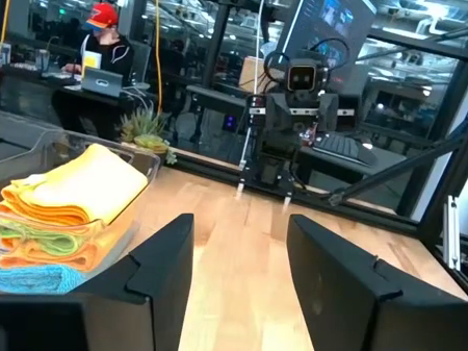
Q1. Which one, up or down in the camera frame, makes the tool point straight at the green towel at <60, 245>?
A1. down

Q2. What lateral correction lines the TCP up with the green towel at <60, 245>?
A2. 15.8cm left

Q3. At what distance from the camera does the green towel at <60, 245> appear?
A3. 32.5cm

